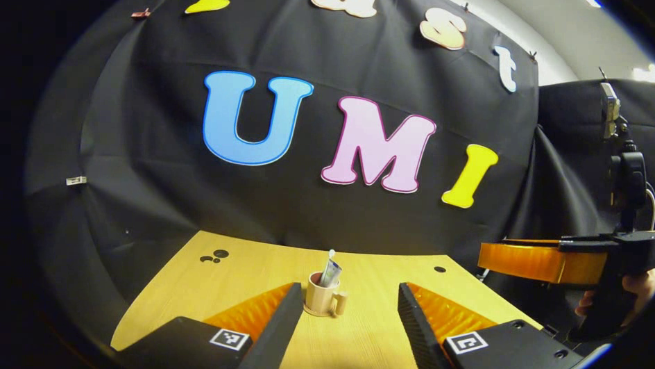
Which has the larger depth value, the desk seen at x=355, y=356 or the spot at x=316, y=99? The spot at x=316, y=99.
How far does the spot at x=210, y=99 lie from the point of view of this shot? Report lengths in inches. 22.6 in.
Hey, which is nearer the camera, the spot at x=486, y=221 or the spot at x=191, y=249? The spot at x=191, y=249.
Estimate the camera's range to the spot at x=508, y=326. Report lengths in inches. 2.2 in.
